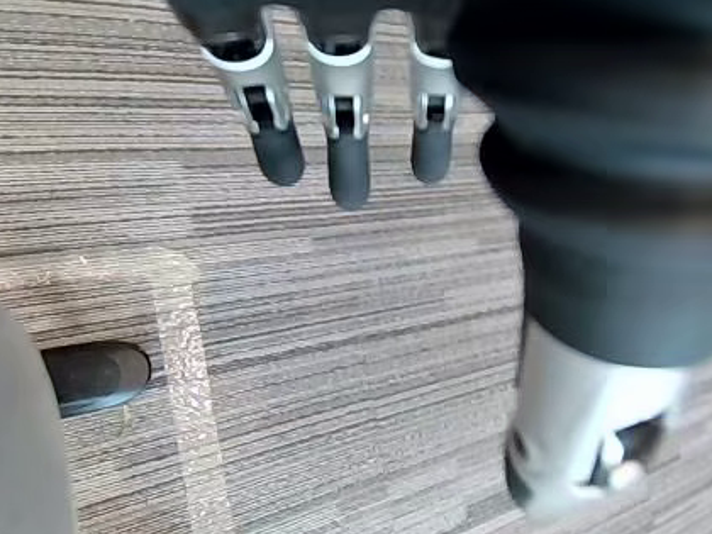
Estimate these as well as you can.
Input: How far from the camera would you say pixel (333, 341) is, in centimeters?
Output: 62.7 cm
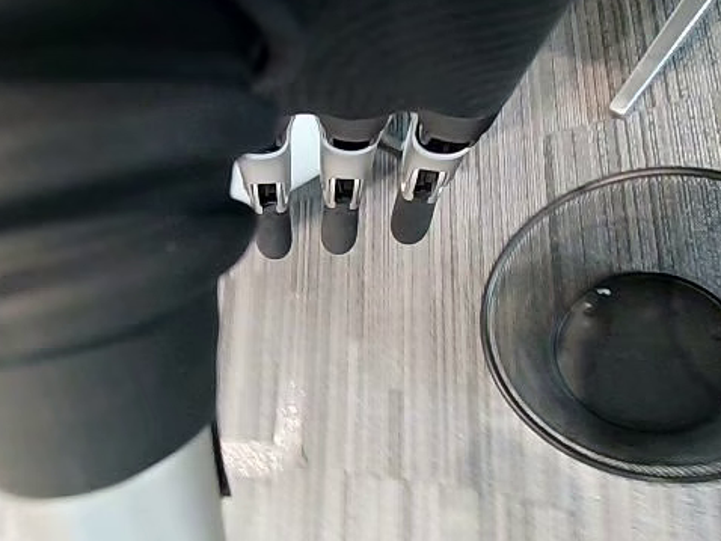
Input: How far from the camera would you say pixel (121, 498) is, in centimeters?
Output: 5.5 cm
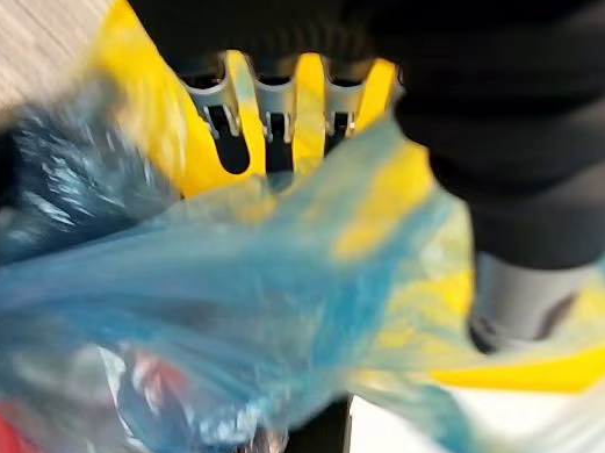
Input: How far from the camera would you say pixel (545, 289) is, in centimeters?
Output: 7.9 cm
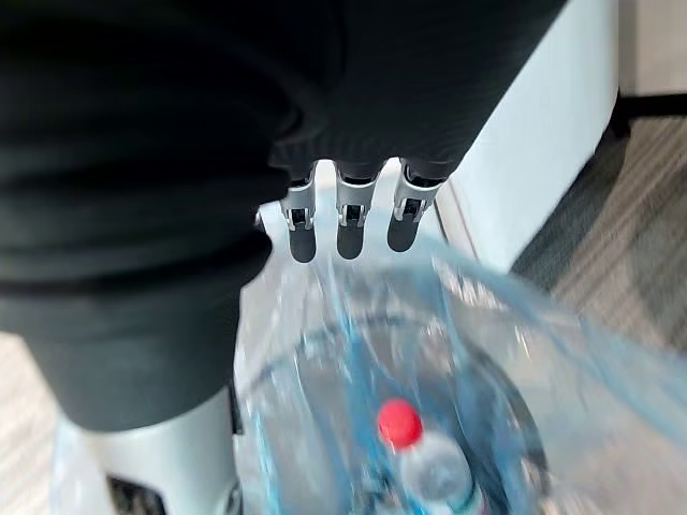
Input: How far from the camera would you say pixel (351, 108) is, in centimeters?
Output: 6.0 cm
